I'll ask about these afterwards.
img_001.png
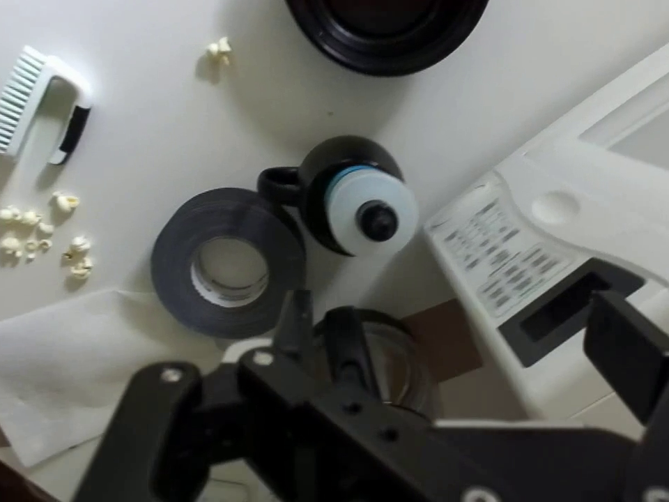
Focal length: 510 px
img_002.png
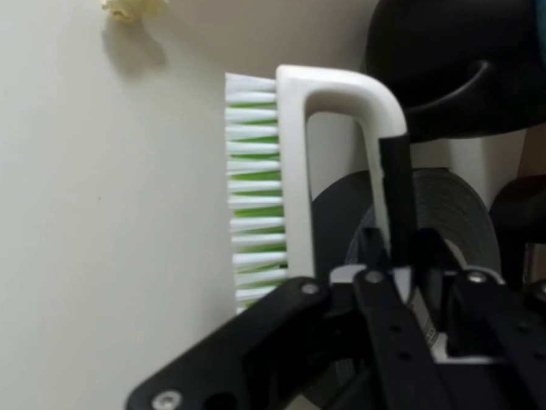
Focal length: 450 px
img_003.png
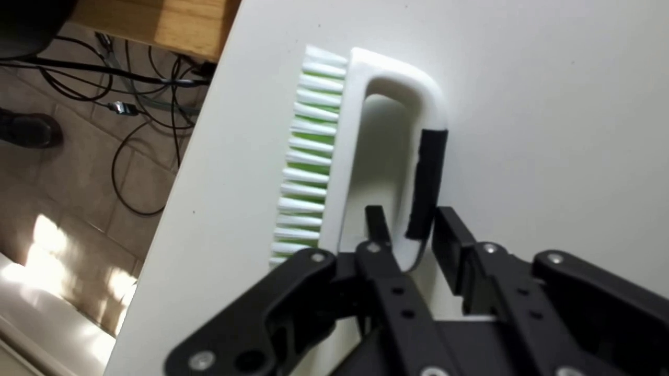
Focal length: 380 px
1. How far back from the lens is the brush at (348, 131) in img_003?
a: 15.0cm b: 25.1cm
a: 15.0cm
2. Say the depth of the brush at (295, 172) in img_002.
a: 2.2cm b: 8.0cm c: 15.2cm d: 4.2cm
c: 15.2cm
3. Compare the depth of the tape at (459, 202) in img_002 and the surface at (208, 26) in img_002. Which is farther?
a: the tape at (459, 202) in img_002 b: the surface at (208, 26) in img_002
a: the tape at (459, 202) in img_002
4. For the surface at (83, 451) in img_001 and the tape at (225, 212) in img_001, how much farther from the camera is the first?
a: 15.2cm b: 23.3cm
a: 15.2cm
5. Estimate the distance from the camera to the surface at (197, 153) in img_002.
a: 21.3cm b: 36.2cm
a: 21.3cm
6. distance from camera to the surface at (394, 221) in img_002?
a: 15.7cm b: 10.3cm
a: 15.7cm
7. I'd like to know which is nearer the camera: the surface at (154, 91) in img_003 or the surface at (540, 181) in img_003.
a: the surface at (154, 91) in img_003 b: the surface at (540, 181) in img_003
b: the surface at (540, 181) in img_003
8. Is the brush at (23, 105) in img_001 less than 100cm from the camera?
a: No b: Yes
b: Yes
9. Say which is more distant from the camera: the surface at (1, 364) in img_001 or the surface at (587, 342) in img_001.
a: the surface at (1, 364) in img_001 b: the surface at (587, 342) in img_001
a: the surface at (1, 364) in img_001
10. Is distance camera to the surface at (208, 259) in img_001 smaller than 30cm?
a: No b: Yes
a: No
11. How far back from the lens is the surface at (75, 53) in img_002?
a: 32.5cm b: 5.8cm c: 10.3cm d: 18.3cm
d: 18.3cm
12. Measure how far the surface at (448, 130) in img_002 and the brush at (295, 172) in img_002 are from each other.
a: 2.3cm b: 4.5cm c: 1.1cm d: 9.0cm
d: 9.0cm
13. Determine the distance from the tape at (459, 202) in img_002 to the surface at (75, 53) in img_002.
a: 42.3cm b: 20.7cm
b: 20.7cm
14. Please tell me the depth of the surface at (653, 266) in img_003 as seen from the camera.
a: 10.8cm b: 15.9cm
b: 15.9cm
